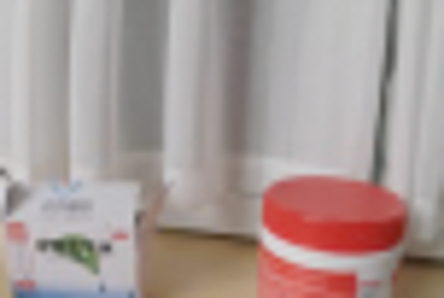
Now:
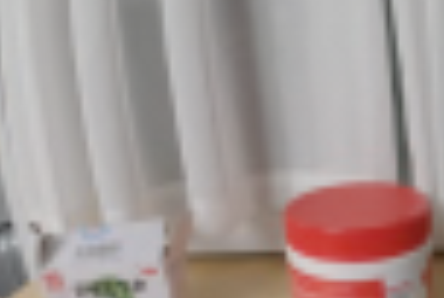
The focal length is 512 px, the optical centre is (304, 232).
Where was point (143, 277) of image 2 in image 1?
[111, 241]
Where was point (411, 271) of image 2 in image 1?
[383, 270]
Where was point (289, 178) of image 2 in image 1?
[262, 163]
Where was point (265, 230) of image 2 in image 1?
[230, 212]
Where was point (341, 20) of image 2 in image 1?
[343, 17]
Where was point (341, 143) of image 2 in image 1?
[321, 136]
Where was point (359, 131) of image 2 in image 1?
[340, 127]
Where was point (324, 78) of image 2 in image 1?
[315, 71]
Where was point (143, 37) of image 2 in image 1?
out of view
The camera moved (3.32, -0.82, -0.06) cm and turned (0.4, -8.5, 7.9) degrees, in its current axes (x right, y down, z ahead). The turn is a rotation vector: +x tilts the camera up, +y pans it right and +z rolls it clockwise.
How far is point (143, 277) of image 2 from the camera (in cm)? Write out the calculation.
Match in image 1: (111, 241)
Lens distortion: too large to triangulate
Estimated depth ≈ 33.6 cm
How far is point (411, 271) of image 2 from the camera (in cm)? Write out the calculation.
Match in image 1: (383, 270)
Lens distortion: small
Without the rotation = (383, 270) rotated by (-0.4, 8.5, -7.9) degrees = (468, 258)
Disparity in x = 468 − 411 = 57 px
Pixels from centre = 468 − 304 = 164 px
Depth = (focal length × move right − pixels from centre × move ahead) ÷ disparity = (512 × 3.32 − 164 × (-0.06)) ÷ 57 = (1699.84 − (-9.84)) ÷ 57 = 1709.68 ÷ 57 = 30.0 cm
